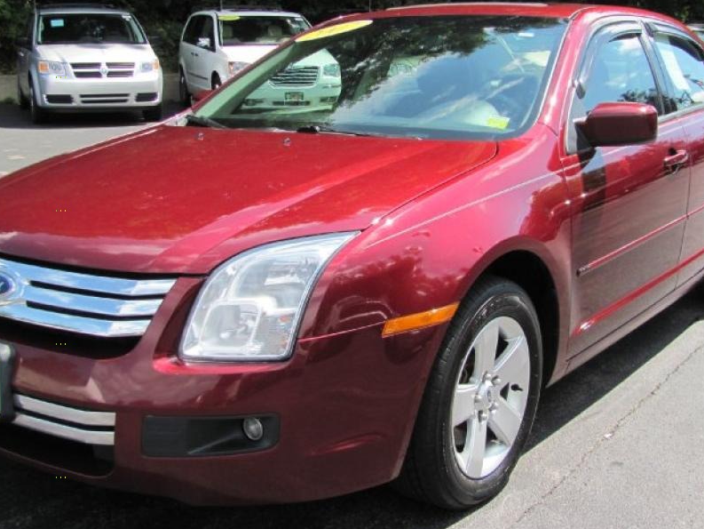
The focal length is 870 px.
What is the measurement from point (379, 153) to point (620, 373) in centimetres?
183

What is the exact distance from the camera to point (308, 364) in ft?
7.32

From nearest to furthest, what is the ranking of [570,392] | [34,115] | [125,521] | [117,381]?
[117,381]
[125,521]
[570,392]
[34,115]

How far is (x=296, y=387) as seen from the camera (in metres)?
2.23

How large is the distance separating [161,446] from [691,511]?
1.78 m

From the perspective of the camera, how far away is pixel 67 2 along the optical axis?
17204 millimetres

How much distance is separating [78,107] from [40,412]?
11.3 metres

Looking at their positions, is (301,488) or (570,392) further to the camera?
(570,392)

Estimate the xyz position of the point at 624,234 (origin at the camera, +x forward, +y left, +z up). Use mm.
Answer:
(3448, -1076, 120)

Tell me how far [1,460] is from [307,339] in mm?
1479

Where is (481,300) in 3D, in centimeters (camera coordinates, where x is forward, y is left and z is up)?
(265, -39, -11)

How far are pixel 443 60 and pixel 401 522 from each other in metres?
1.83

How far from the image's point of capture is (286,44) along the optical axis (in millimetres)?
4293

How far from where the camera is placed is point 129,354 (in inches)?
87.1

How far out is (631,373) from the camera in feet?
13.4

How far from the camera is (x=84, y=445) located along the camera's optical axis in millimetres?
2343

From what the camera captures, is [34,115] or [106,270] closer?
[106,270]

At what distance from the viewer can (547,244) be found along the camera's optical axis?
291 centimetres

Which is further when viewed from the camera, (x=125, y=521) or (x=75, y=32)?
(x=75, y=32)

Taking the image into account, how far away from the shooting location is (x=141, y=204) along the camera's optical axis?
2.60m

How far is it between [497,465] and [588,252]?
85 centimetres

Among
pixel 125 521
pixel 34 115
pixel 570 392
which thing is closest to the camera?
pixel 125 521

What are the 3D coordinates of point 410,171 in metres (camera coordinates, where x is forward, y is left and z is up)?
(2.76, -0.19, 0.30)
